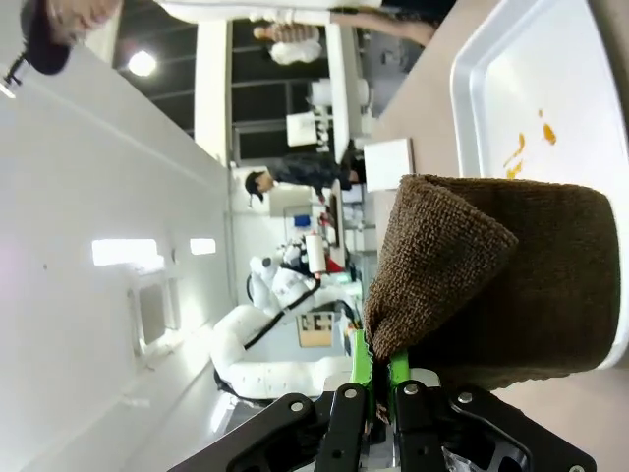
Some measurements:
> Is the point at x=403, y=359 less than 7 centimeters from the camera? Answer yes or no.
No.
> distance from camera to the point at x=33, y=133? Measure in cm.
It's 156.8 centimeters away.
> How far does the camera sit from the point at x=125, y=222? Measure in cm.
Close to 273.6 centimeters.
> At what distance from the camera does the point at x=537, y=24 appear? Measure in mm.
257 millimeters, roughly.
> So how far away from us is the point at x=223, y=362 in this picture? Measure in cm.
Around 105.9 centimeters.
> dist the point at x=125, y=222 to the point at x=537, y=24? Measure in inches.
It's about 119.9 inches.
